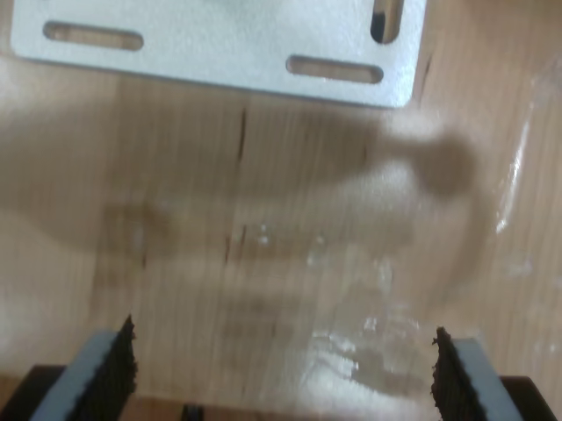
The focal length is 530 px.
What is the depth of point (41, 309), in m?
0.176
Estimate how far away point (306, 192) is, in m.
0.175
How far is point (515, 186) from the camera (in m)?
0.179
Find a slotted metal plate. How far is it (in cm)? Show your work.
Location: (228, 44)
Edges: (15, 53), (418, 53)
Size in the image = 418 - 15 = 403 px
Real size ≈ 12.0 cm
Depth = focal length * real size / size in the image = 530 * 12.0 / 403 = 15.8 cm
